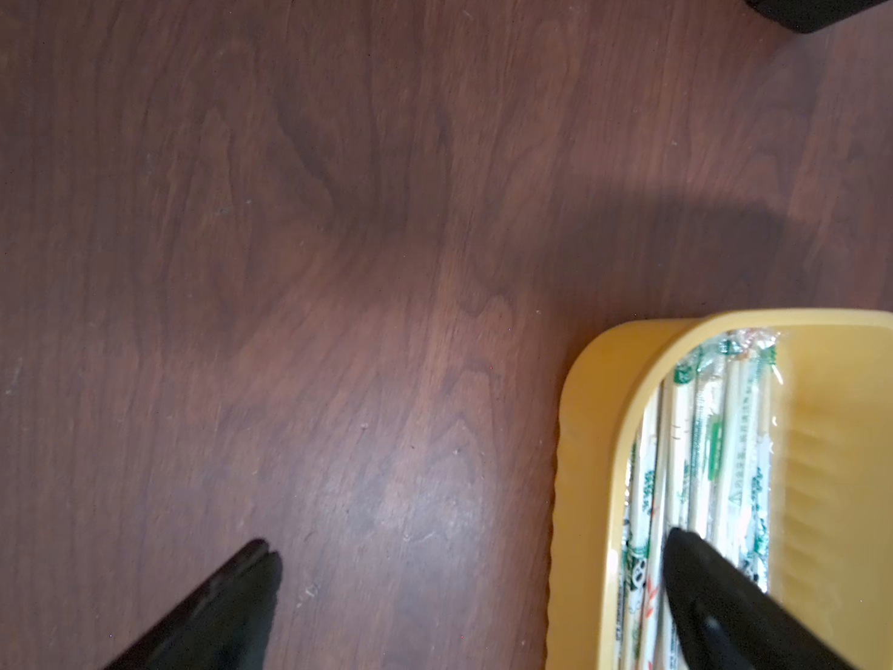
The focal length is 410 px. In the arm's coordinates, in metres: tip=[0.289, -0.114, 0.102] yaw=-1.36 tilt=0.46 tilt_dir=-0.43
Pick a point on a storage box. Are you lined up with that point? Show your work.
Storage box: at (836, 420)
Spot straight below the gripper: (421, 411)
Gap right in the image ≈ 0.208 m
Gap up in the image ≈ -0.014 m
Image right, in the arm's axes = (cos(yaw), sin(yaw)) = (cos(-1.36), sin(-1.36)) = (0.209, -0.978)
Image up, in the arm's axes = (-sin(yaw), cos(yaw)) = (0.978, 0.209)
Move = gap right × image right + gap up × image up = 0.208 × (0.209, -0.978) + (-0.014) × (0.978, 0.209) = (0.030, -0.206) m
New position = tip + move = (0.289, -0.114) + (0.030, -0.206) = (0.319, -0.320) m
Distance to move = √(0.030² + (-0.206)²) = 0.208 m
Lined up (within 0.02 m)? 0.208 ≥ 0.02, so no
